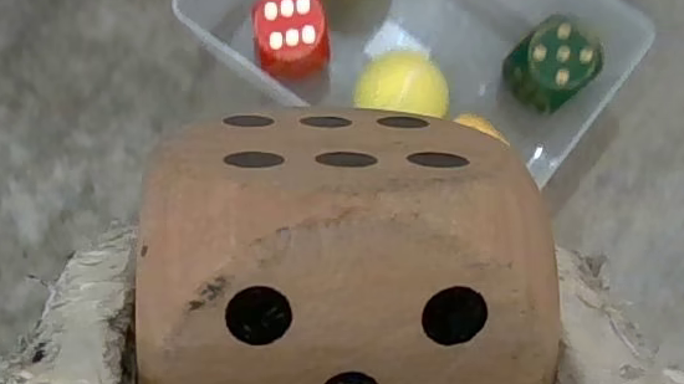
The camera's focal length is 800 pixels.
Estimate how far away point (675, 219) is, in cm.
58.7
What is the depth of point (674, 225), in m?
0.587
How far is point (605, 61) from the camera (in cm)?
54.5
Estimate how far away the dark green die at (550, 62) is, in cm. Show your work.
Physical span ~ 5.0 cm
Endpoints: (526, 38), (578, 90)
Apparent span = sqrt((578 - 526)**2 + (90 - 38)**2) = 74 px
Distance = focal length * physical span / apparent span = 800 * 5.0 / 74 = 54.1 cm
